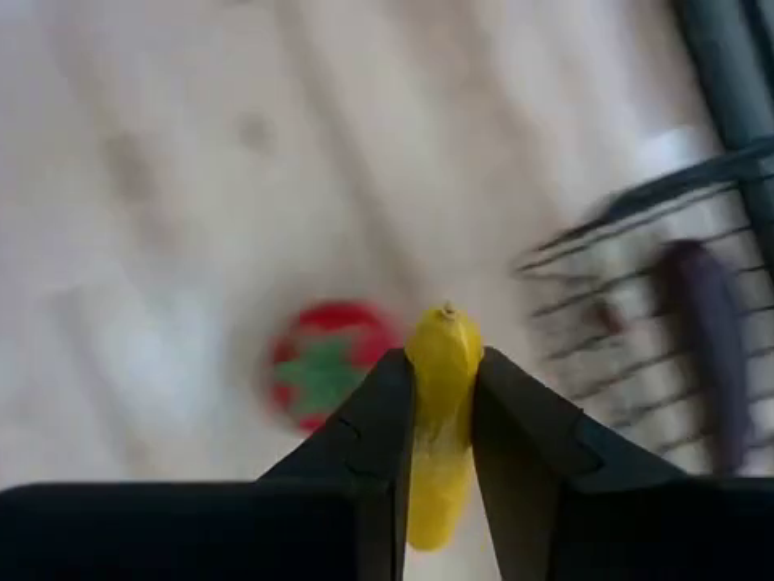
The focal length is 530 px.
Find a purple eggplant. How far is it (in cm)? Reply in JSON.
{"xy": [695, 284], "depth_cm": 30.3}
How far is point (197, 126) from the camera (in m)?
0.277
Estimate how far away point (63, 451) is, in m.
0.259
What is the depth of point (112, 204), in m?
0.267
